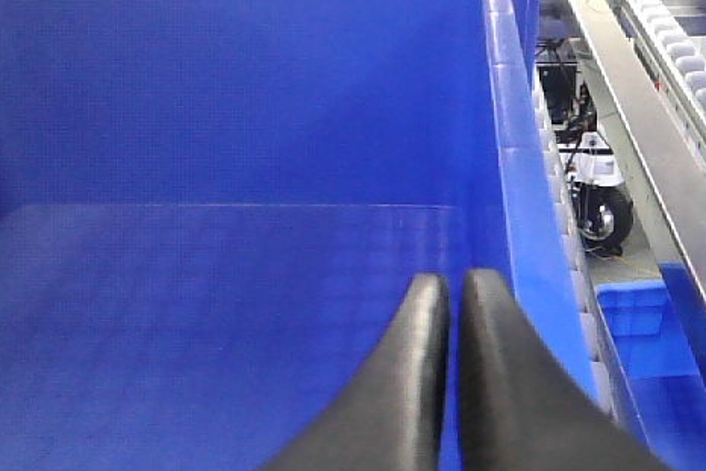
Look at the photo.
1. Left or right of the gripper: the steel rail at (702, 259)?
right
2. Project the fingertip-to-bare blue bin at (217, 108) vector onto the approach axis: how long is it (centimeters)? Number only.
32.7
3. Is the bare blue bin at (217, 108) left or right of the robot hand?
left
4. Could you estimate how far the steel rail at (702, 259) is from the camera (centimeters)? Number only.
39.5
